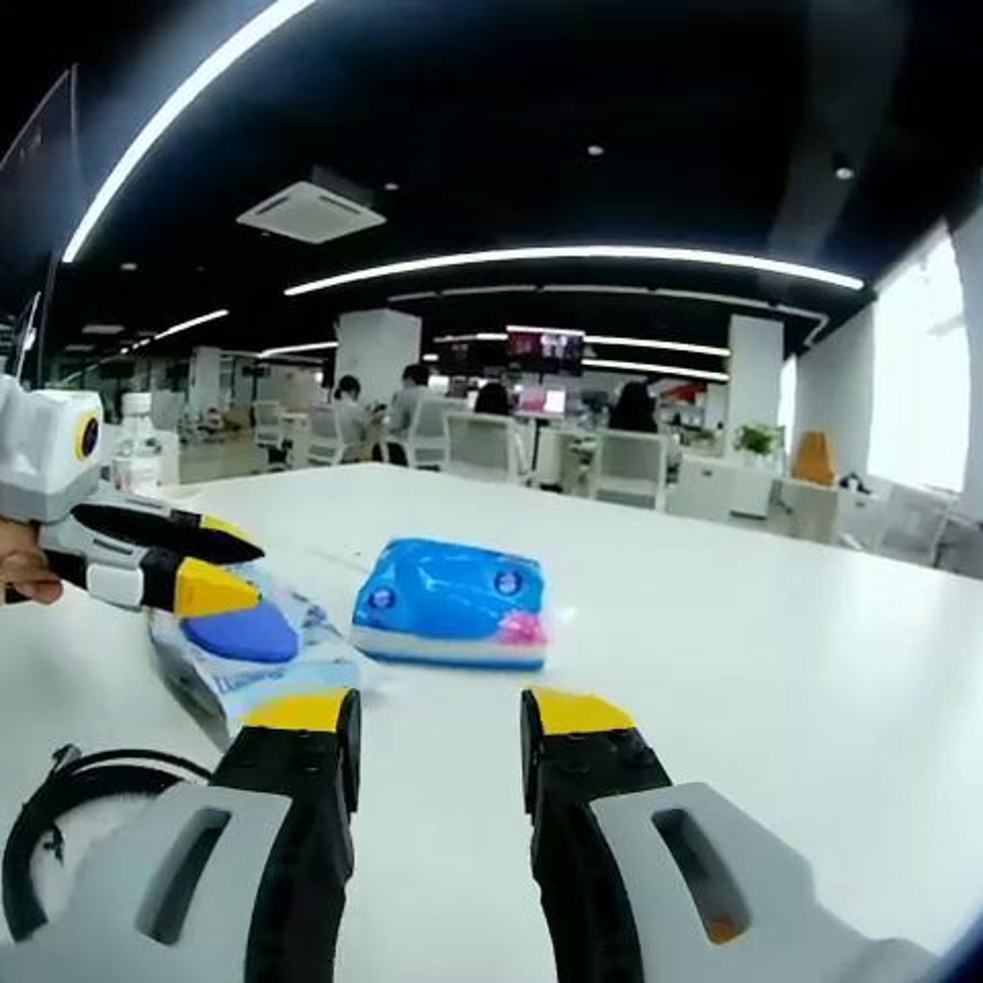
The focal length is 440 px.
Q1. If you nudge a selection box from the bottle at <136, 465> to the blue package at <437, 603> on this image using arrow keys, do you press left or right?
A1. right

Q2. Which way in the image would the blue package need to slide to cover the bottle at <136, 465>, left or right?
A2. left

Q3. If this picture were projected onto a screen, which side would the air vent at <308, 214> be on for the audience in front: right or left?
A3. left

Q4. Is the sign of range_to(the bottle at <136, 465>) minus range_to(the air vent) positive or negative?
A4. negative

